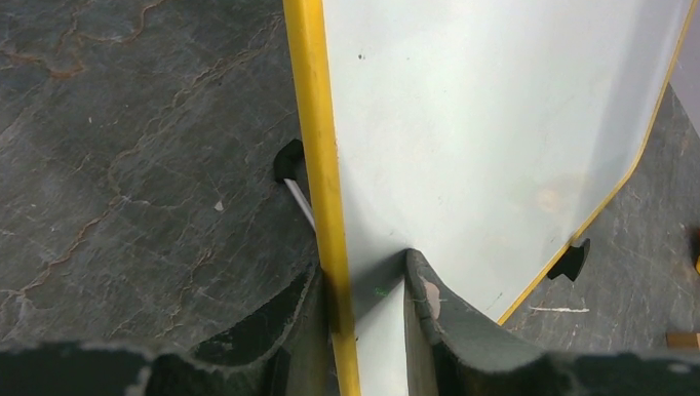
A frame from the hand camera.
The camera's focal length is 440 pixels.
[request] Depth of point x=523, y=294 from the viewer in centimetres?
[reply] 26.6
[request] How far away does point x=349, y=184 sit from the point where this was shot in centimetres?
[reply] 11.0
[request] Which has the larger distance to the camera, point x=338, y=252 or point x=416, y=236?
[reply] point x=416, y=236
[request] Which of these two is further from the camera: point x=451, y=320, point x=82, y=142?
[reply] point x=82, y=142
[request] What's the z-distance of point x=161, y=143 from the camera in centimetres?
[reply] 21.3
